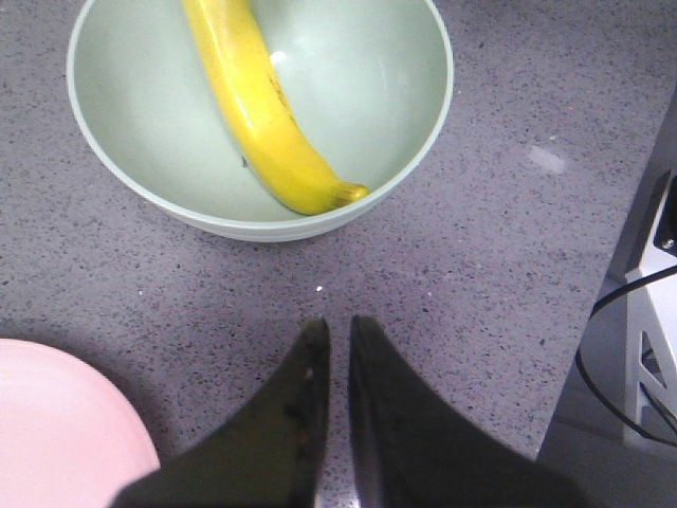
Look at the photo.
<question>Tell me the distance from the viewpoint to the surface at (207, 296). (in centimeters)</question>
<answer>31.4 cm</answer>
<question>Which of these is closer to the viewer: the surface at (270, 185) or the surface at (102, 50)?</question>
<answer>the surface at (102, 50)</answer>
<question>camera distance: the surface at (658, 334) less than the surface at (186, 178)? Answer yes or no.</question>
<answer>no</answer>
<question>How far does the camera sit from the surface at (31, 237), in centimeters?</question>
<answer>31.7 cm</answer>
